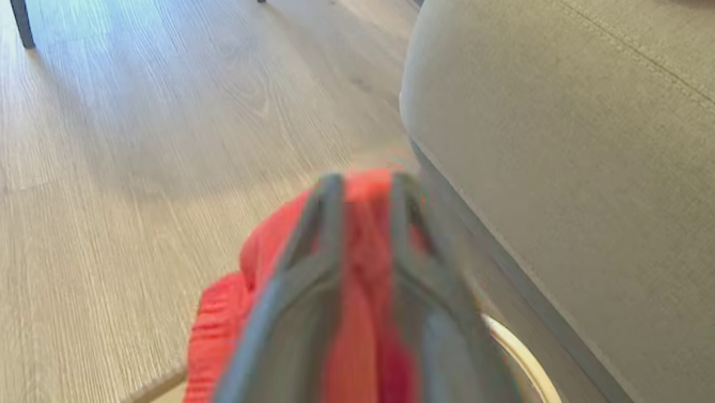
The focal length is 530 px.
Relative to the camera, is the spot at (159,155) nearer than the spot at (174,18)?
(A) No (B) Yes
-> B
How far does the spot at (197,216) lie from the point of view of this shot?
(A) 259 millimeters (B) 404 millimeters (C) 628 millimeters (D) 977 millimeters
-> C
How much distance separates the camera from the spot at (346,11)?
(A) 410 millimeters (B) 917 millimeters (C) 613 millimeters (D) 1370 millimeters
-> B
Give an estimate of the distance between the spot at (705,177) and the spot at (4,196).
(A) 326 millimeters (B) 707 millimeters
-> B
